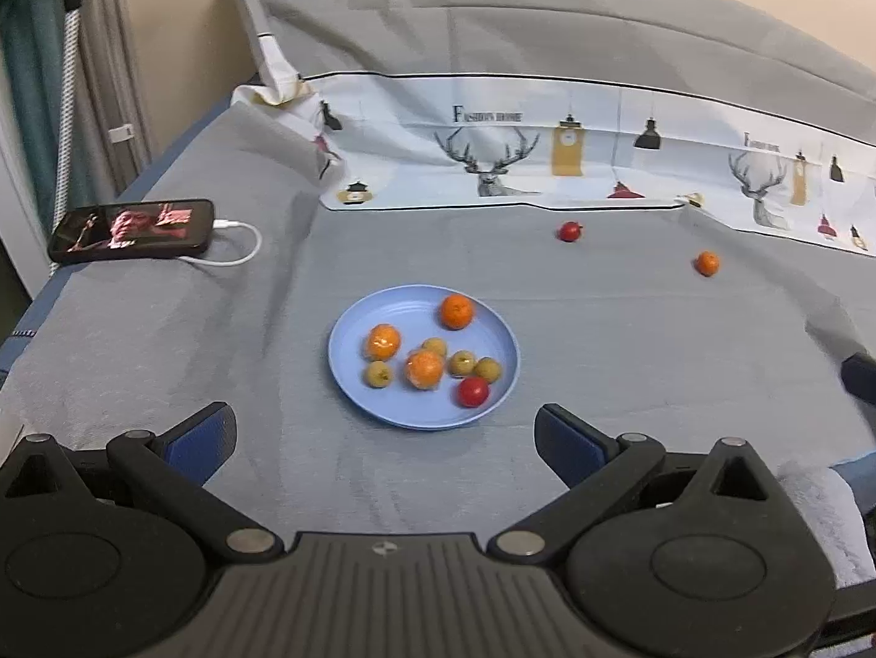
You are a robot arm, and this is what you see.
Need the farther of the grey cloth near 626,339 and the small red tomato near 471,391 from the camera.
the grey cloth
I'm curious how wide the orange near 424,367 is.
37mm
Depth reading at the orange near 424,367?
439mm
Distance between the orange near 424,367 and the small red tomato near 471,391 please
52mm
